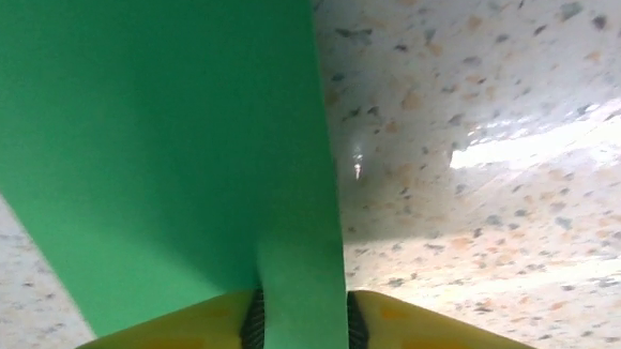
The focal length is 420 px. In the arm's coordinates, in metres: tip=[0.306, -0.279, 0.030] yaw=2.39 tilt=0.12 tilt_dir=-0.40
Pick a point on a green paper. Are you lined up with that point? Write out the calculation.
Green paper: at (140, 106)
Spot straight below the gripper: (311, 259)
Offset right in the picture ~ -0.038 m
Offset up in the picture ~ 0.040 m
Picture right, in the arm's axes = (cos(yaw), sin(yaw)) = (cos(2.39), sin(2.39)) = (-0.731, 0.683)
Picture up, in the arm's axes = (-sin(yaw), cos(yaw)) = (-0.683, -0.731)
Move = offset right * picture right + offset up * picture up = -0.038 * (-0.731, 0.683) + 0.040 * (-0.683, -0.731) = (0.000, -0.055) m
New position = tip + move = (0.306, -0.279) + (0.000, -0.055) = (0.306, -0.334) m
Length of the move = sqrt(0.000**2 + (-0.055)**2) = 0.055 m
Lined up (within 0.02 m)? 0.055 >= 0.02, so no
